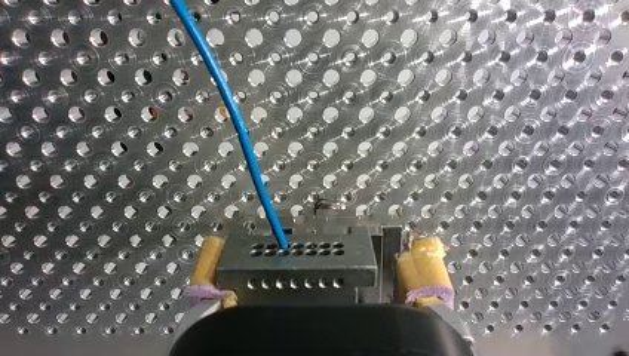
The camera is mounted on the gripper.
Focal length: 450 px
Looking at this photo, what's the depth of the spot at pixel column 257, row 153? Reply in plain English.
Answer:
Along the camera's viewing axis, the spot at pixel column 257, row 153 is 26.7 cm out.
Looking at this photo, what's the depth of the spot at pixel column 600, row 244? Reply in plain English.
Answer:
Along the camera's viewing axis, the spot at pixel column 600, row 244 is 30.2 cm out.
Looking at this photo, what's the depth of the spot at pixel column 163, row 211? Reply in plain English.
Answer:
Along the camera's viewing axis, the spot at pixel column 163, row 211 is 28.4 cm out.
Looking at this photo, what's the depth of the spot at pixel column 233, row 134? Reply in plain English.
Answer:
Along the camera's viewing axis, the spot at pixel column 233, row 134 is 26.3 cm out.
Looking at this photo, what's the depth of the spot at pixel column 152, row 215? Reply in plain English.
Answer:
Along the camera's viewing axis, the spot at pixel column 152, row 215 is 28.2 cm out.
